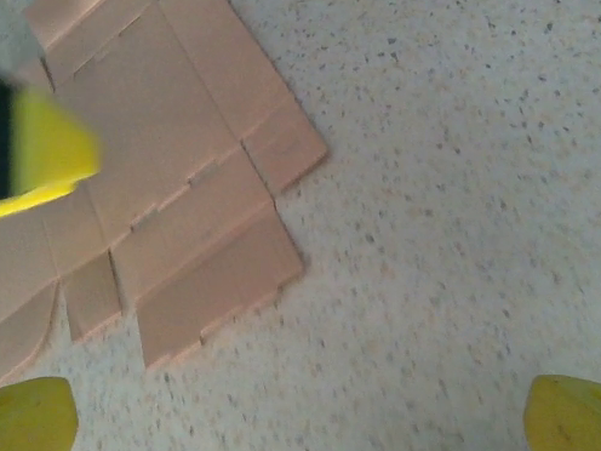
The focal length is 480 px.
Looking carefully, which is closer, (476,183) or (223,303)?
(476,183)

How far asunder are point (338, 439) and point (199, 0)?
27.8 centimetres

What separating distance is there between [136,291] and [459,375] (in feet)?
0.57

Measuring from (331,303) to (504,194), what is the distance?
3.48 inches

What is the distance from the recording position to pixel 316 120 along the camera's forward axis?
0.816ft

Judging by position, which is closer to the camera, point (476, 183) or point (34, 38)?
point (476, 183)

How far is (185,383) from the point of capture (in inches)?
9.20

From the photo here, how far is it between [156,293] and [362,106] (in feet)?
0.48

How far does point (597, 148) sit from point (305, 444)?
0.565ft

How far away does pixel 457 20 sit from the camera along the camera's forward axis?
0.768ft

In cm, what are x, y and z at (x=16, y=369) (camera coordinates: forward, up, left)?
(28.1, -8.7, 17.1)

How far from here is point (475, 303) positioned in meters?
0.19

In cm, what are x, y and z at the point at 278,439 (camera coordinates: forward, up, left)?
(20.8, -9.4, 1.0)

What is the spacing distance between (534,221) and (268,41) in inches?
6.99

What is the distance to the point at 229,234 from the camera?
24.9 centimetres

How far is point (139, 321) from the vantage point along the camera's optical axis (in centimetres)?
25.5

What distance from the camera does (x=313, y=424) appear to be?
0.670ft

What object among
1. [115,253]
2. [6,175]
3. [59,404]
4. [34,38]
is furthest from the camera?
[34,38]

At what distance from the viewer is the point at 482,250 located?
0.651 feet

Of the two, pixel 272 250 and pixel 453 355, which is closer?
pixel 453 355

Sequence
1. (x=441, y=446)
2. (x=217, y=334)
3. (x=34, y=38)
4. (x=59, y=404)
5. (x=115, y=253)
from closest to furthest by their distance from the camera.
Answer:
1. (x=59, y=404)
2. (x=441, y=446)
3. (x=217, y=334)
4. (x=115, y=253)
5. (x=34, y=38)

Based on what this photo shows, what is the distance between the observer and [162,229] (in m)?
0.27

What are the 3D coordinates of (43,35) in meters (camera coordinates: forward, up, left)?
(0.374, 0.153, 0.207)
